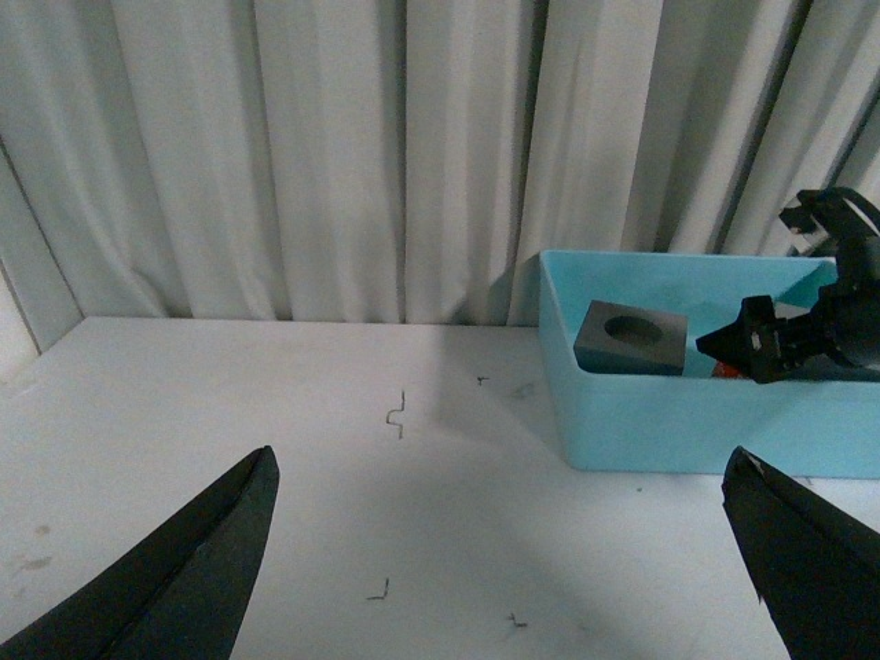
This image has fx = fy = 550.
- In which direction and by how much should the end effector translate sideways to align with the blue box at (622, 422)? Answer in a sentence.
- Measured sideways from the fingers, the position of the blue box at (622, 422) is 13.2 centimeters right.
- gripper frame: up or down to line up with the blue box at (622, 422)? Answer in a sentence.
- To aim directly at the blue box at (622, 422), the end effector must shift, in its own frame, down.
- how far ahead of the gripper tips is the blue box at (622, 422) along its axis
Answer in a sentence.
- The gripper's remaining advance to be level with the blue box at (622, 422) is 25.4 centimeters.
